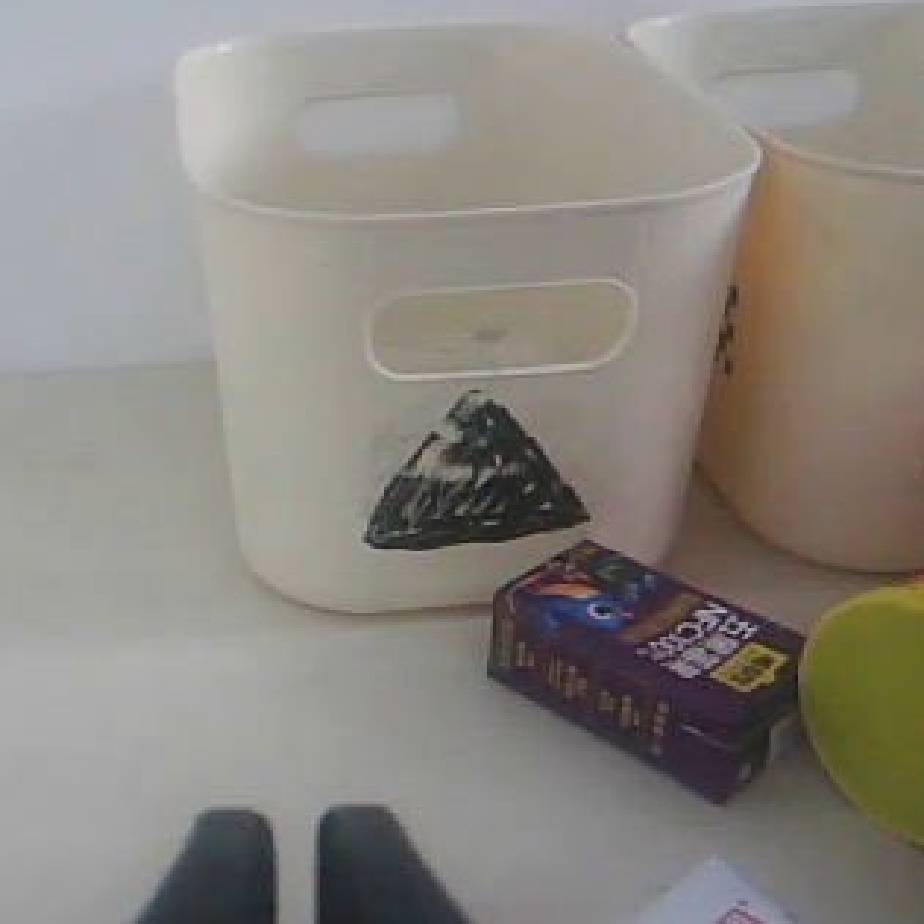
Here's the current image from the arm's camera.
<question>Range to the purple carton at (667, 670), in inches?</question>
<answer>15.7 in</answer>
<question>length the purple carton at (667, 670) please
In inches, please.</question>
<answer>3.6 in</answer>
